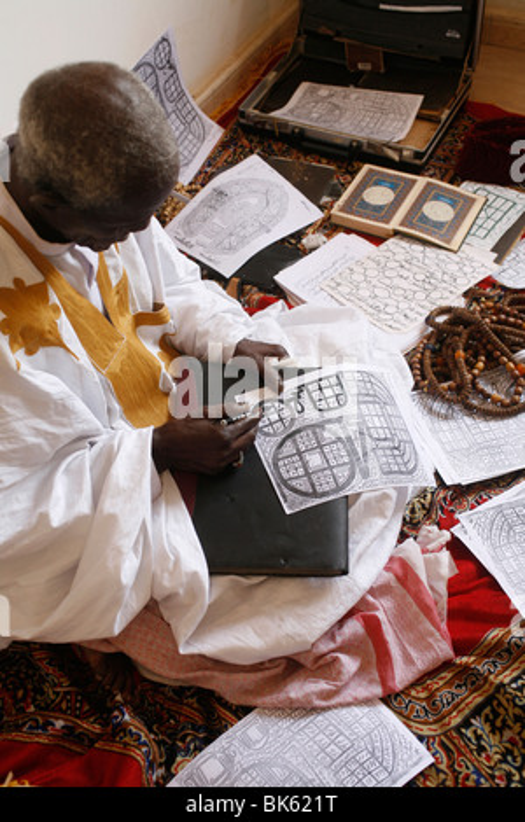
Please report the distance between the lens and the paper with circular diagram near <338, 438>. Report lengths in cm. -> 134.7 centimetres
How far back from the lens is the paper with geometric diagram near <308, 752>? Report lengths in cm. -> 123.8 centimetres
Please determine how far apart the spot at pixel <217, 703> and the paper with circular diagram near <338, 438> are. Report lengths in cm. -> 35.2 centimetres
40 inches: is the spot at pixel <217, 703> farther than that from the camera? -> yes
